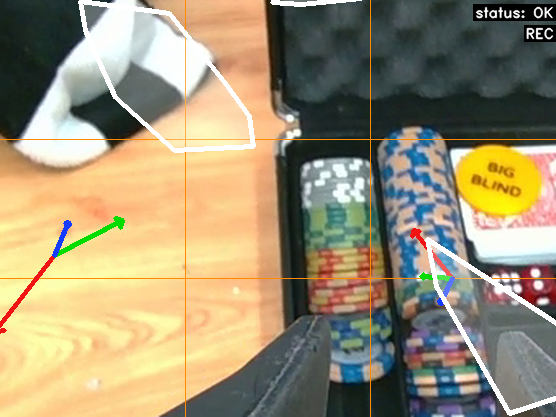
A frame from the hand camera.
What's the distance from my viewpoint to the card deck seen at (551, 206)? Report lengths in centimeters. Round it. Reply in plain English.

The range from the camera to the card deck seen at (551, 206) is 37 cm.

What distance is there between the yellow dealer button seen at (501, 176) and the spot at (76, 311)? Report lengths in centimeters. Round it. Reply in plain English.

The distance from the yellow dealer button seen at (501, 176) to the spot at (76, 311) is 24 cm.

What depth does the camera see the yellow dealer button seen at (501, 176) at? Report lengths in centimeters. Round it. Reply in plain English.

From where the picture was taken, the yellow dealer button seen at (501, 176) is about 38 cm away.

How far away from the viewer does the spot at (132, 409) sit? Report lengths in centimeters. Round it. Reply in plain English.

The spot at (132, 409) is at a depth of 36 cm.

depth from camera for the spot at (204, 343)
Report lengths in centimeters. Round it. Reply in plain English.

The z-distance from the camera to the spot at (204, 343) is 37 cm.

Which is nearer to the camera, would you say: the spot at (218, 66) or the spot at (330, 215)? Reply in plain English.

Of the spot at (218, 66) and the spot at (330, 215), the camera is closer to the spot at (330, 215).

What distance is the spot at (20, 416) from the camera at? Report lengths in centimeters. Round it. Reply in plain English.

The spot at (20, 416) is at a depth of 36 cm.

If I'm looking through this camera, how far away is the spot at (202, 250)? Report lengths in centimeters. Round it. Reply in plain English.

The picture puts the spot at (202, 250) at a depth of 41 cm.

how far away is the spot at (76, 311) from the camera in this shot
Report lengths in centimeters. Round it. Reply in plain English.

The range from the camera to the spot at (76, 311) is 39 cm.

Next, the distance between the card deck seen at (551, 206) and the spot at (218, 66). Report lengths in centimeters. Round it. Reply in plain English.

A string stretched from the card deck seen at (551, 206) to the spot at (218, 66) would measure 24 cm.

